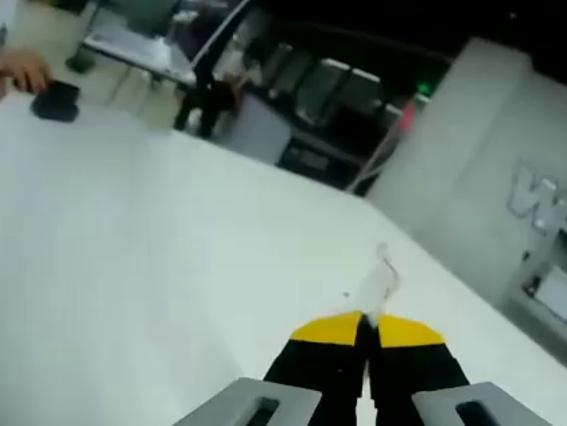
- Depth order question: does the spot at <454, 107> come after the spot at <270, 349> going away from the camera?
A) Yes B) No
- A) Yes
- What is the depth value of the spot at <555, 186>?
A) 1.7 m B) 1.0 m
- A) 1.7 m
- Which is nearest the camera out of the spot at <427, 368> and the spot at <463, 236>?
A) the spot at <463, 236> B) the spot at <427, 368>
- B) the spot at <427, 368>
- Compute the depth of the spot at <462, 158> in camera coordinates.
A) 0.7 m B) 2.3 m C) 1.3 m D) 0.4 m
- B) 2.3 m
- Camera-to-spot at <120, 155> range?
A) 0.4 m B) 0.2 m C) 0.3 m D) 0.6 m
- A) 0.4 m
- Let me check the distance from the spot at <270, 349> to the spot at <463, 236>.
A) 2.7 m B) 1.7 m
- A) 2.7 m
